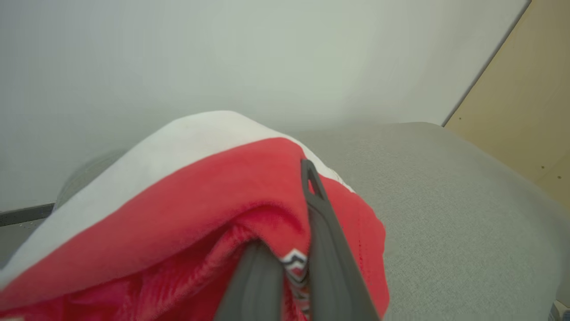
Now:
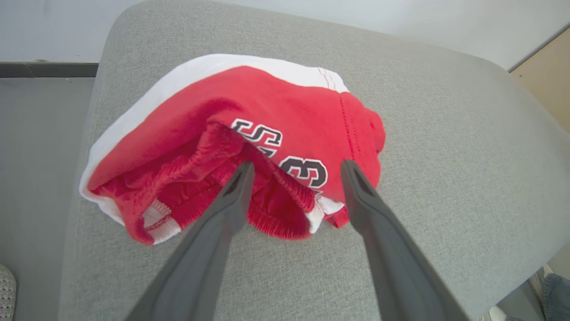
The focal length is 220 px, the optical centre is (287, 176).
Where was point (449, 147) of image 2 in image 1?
[401, 255]
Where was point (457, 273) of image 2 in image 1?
out of view
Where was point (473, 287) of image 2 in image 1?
out of view
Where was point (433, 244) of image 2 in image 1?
out of view
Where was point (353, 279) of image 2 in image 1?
out of view
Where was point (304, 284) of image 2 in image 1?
out of view
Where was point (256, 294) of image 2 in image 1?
out of view
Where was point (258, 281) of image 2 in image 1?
out of view
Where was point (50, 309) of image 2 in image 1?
out of view
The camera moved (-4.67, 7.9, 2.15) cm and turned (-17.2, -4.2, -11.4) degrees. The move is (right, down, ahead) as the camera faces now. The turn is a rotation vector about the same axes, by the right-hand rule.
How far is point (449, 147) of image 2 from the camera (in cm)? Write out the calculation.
Same point in image 1: (401, 255)
Lens distortion: small
Corrected for the turn = (401, 255) rotated by (17.2, 4.2, 11.4) degrees = (402, 209)
Shift in y = 209 - 147 = 62 px
Pixels from centre = 209 - 176 = 33 px
Depth = (focal length · move down - pixels from centre · move ahead) / shift = (220 · 7.9 - 33 · 2.15) / 62 = (1738 - 70.95) / 62 = 1667.05 / 62 = 26.9 cm
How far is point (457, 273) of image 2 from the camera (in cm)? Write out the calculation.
Same point in image 1: out of view, so can't triangulate
Depth ≈ 20.0 cm
